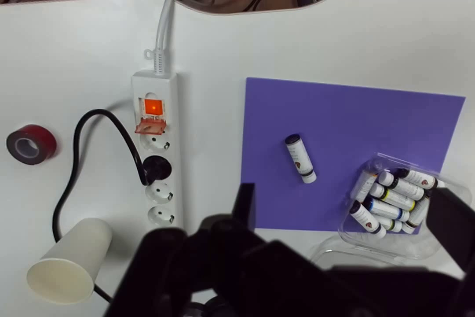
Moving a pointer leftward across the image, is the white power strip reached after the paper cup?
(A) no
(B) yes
(A) no
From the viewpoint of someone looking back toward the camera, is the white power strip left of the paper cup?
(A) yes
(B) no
(A) yes
